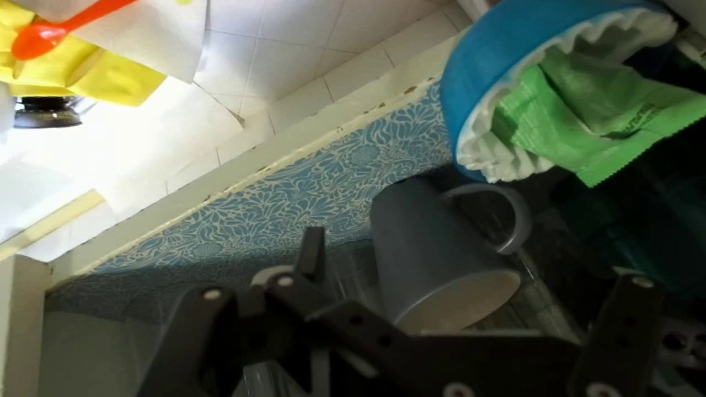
Guess how far the blue bowl at (x=502, y=60) is from the lens. (Unit: cm) Digits only.
Answer: 18.4
Is it the spot at pixel (x=166, y=28) or the mug at (x=424, y=247) that's closer to the camera?
Answer: mug at (x=424, y=247)
Between the spot at pixel (x=160, y=208) and the spot at pixel (x=261, y=51), which is further from where the shot was taken?
Answer: spot at pixel (x=261, y=51)
